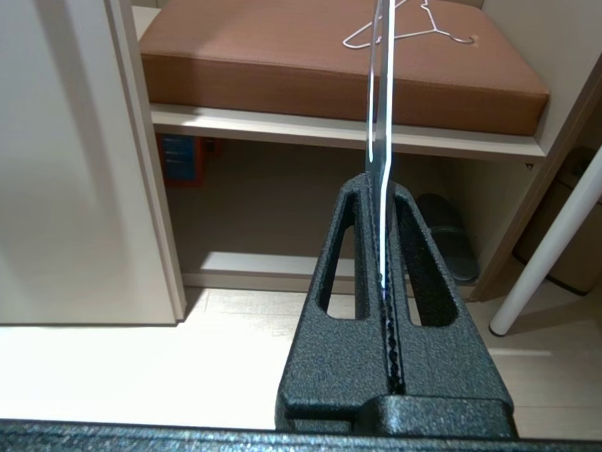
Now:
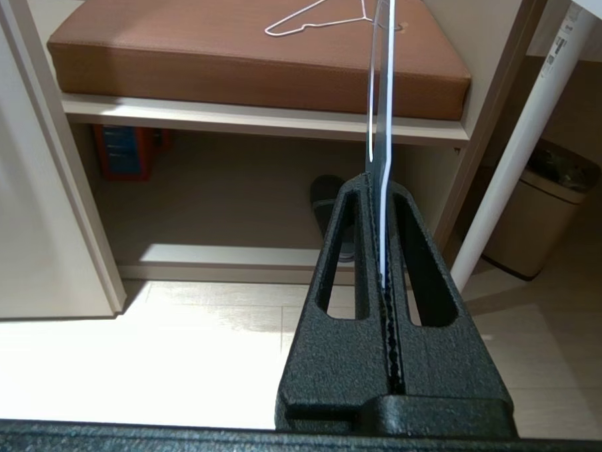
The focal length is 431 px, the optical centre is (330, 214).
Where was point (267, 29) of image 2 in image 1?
[344, 41]
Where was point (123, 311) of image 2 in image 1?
[183, 319]
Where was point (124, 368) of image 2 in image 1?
[189, 376]
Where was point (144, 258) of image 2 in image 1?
[204, 266]
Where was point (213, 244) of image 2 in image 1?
[270, 253]
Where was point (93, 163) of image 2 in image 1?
hidden
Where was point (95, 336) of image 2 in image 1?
[158, 343]
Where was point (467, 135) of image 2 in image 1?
[542, 151]
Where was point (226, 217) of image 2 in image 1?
[281, 226]
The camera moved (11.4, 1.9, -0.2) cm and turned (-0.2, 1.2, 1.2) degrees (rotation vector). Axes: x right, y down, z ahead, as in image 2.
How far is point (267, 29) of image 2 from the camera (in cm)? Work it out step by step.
Same point in image 1: (344, 41)
Lens distortion: small
With the camera's turn undone = (344, 41) rotated by (0.2, -1.2, -1.2) degrees = (331, 39)
Parallax in x = 331 - 267 = 64 px
Pixels from centre = 331 - 330 = 1 px
Depth = (focal length * move right - pixels from centre * move ahead) / parallax = (431 * 11.4 - 1 * (-0.2)) / 64 = (4913.4 - (-0.2)) / 64 = 4913.6 / 64 = 76.8 cm
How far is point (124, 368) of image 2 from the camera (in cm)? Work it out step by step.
Same point in image 1: (189, 376)
Lens distortion: small
With the camera's turn undone = (189, 376) rotated by (0.2, -1.2, -1.2) degrees = (183, 378)
Parallax in x = 183 - 124 = 59 px
Pixels from centre = 183 - 330 = -147 px
Depth = (focal length * move right - pixels from centre * move ahead) / parallax = (431 * 11.4 - (-147) * (-0.2)) / 59 = (4913.4 - 29.4) / 59 = 4884 / 59 = 82.8 cm
